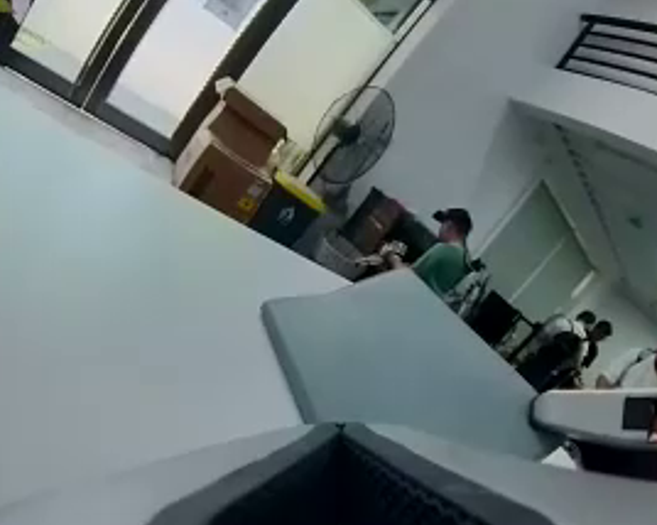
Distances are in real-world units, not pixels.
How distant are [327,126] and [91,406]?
3037 millimetres

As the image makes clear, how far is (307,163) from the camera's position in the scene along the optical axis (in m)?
3.064

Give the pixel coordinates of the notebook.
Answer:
(398, 369)

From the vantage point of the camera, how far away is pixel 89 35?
78.57 inches

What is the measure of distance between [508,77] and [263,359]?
11.751 feet

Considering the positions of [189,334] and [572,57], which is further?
[572,57]

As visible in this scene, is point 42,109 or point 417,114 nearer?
point 42,109

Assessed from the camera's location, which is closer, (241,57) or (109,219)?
(109,219)

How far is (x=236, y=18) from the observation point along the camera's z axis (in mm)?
2293

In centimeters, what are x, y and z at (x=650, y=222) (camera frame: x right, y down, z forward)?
(351.4, -41.0, 326.1)

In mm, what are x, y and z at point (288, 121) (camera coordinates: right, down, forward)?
(-326, -1126, 2830)

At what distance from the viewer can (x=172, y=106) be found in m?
2.476

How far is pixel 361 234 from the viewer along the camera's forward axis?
2750mm

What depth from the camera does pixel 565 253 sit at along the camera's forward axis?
4.904m

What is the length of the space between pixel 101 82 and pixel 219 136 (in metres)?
0.973

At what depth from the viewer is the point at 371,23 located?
2.609 metres

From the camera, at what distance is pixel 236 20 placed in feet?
7.559

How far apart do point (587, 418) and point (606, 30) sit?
4137mm
